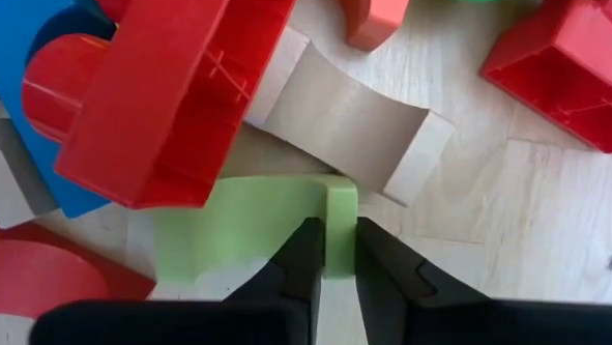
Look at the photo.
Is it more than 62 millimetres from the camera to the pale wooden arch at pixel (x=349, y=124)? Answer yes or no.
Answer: yes
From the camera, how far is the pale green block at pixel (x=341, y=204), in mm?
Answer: It's about 97 millimetres away.
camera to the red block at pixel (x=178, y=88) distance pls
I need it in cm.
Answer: Depth: 5.9 centimetres.
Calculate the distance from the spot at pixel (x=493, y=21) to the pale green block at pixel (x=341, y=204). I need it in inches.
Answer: Roughly 3.5 inches.
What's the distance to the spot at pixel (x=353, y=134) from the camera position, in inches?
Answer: About 4.4 inches.
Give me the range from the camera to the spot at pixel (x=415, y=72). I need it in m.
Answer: Depth: 0.120 metres.
